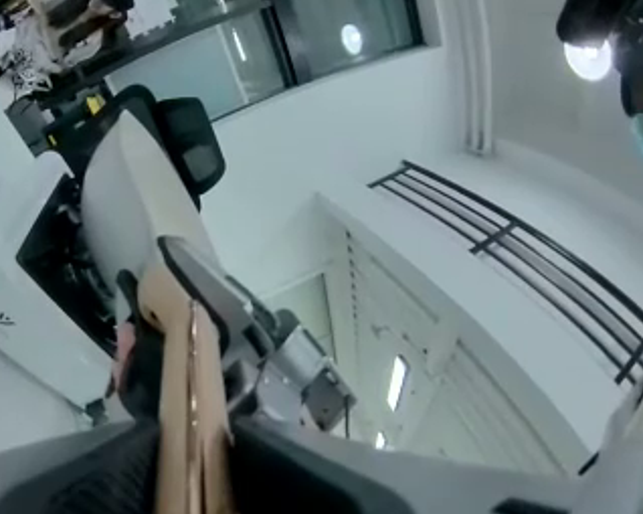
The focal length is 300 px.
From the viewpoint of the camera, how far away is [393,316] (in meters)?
3.69

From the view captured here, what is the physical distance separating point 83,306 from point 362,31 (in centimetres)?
400.0

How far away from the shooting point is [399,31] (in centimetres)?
343.8

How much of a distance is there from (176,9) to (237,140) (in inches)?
53.30

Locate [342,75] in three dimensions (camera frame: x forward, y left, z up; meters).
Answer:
(3.037, -0.317, 1.828)

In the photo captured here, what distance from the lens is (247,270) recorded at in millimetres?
3586

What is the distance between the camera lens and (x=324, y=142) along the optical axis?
329.1 cm

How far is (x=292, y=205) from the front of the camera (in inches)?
136.22

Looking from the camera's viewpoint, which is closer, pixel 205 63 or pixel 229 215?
pixel 205 63

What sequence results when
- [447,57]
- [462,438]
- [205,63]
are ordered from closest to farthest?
[205,63], [462,438], [447,57]

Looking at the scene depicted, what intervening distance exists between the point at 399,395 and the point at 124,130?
400.3 centimetres

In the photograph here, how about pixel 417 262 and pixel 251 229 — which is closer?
pixel 417 262

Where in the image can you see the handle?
[197,464]

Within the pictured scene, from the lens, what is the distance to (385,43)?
134.52 inches

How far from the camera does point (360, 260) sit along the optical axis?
3913 millimetres

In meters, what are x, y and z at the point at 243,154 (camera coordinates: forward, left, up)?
(2.893, 0.714, 1.019)

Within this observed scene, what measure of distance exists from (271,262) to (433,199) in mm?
1925

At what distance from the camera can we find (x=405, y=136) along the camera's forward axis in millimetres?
3789
